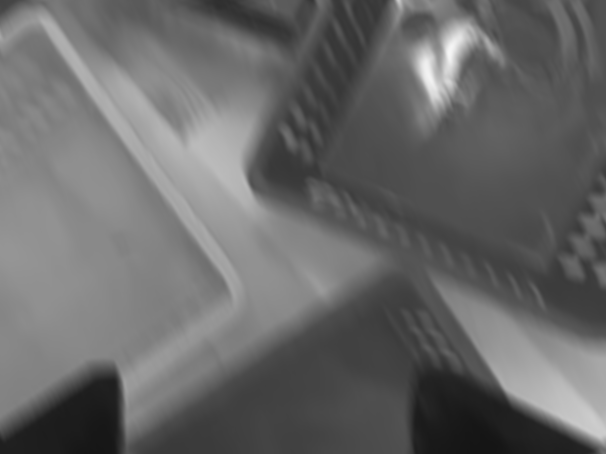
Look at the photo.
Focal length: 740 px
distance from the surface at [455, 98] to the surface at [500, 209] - 42 mm
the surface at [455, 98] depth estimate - 269 mm
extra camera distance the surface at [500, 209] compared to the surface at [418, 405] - 162 mm
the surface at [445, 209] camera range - 267 mm
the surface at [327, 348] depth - 269 mm
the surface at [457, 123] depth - 268 mm
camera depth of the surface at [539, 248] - 265 mm
